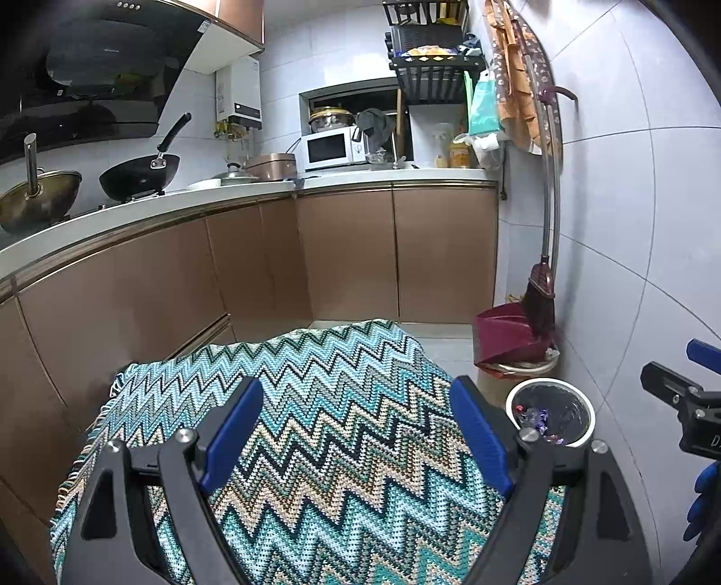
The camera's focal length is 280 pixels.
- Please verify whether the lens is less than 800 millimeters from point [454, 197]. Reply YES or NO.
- NO.
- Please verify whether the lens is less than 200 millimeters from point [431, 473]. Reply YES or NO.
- NO.
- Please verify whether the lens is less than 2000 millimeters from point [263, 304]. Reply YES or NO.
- YES.
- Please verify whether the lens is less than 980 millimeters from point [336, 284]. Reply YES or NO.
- NO.
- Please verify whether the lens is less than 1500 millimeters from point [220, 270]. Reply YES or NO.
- YES.
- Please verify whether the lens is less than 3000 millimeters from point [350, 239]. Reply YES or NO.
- YES.
